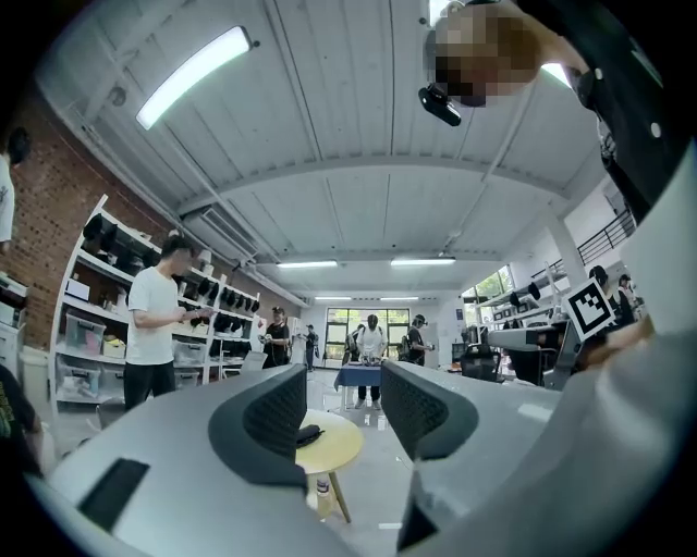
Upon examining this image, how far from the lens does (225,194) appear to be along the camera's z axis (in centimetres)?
166.7

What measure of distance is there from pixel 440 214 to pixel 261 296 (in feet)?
15.113

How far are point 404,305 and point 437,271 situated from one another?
2.111 m

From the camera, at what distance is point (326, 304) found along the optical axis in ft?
20.560

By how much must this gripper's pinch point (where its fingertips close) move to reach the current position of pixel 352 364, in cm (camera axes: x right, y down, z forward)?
(7.7, 129.0, 239.1)

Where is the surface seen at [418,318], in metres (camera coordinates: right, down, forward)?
(1.434, 0.723, 3.108)

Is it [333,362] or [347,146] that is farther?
[333,362]

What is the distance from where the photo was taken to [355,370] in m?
2.163

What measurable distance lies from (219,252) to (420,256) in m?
4.097

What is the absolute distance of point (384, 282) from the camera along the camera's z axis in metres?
4.943

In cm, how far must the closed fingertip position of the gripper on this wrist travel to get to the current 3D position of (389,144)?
193.2

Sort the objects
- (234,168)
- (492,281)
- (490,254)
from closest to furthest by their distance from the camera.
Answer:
(234,168)
(490,254)
(492,281)

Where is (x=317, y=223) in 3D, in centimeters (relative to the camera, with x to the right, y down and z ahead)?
(-48.3, -96.1, 258.2)

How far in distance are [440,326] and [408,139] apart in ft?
20.079

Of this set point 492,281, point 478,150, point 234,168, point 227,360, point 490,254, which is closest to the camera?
point 478,150

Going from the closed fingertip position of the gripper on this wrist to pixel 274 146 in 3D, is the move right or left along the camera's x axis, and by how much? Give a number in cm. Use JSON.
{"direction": "left", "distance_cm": 76.5}

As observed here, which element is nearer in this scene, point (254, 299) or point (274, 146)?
point (274, 146)

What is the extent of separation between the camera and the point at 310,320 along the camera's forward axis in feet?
20.516

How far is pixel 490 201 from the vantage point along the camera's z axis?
1.764 meters

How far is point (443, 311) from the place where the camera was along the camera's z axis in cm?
572.5

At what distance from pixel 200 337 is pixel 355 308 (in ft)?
15.958

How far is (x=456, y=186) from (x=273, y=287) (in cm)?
474.0

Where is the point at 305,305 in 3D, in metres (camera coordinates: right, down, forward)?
(-1.522, 0.844, 5.899)

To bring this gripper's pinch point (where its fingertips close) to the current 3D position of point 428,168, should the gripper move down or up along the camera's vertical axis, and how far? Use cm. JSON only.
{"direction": "up", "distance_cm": 119.5}

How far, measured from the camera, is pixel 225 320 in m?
2.361

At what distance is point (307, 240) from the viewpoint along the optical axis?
10.064 ft

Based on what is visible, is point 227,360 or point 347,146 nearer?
point 347,146
